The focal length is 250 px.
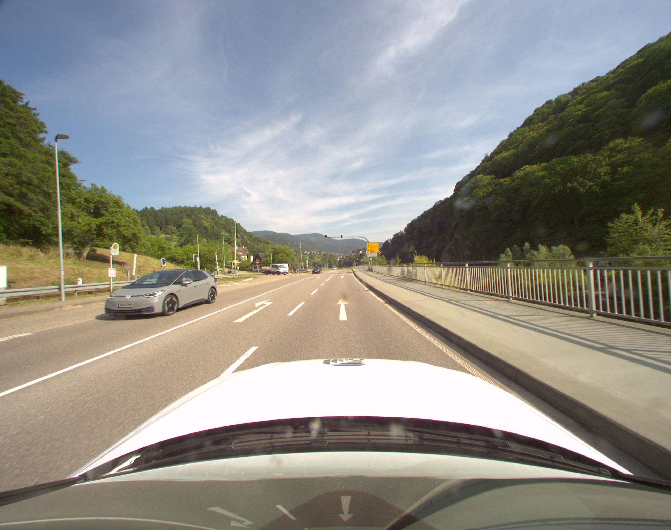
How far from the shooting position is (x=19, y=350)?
195 inches

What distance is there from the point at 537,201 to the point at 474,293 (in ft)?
291

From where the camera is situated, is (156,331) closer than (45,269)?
Yes

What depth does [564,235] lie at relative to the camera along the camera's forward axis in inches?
2957

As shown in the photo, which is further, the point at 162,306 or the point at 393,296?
the point at 393,296

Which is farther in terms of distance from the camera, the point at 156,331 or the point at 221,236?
the point at 221,236

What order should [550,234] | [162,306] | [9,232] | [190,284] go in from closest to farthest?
[162,306] → [190,284] → [9,232] → [550,234]

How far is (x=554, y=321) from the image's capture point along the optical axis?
5091 millimetres

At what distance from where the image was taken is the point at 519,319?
18.1 feet

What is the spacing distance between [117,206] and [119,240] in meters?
4.98

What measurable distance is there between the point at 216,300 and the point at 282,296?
3121 mm

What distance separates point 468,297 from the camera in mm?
8880

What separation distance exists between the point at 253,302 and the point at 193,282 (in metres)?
2.47

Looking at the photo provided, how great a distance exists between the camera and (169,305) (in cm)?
855

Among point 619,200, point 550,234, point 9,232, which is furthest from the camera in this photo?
point 550,234

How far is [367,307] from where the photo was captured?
29.6ft

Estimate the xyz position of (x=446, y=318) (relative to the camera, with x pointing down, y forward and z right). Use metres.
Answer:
(1.32, 6.07, 2.56)

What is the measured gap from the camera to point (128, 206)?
1302 inches

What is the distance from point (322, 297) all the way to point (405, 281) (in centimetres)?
797

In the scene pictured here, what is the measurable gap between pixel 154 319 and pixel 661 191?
92.8m

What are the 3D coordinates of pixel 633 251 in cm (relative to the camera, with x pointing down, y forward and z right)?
(-170, 3570, 4176)

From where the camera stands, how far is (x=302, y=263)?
218 feet

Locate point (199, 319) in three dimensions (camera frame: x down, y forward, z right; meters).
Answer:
(1.69, 7.66, -4.28)
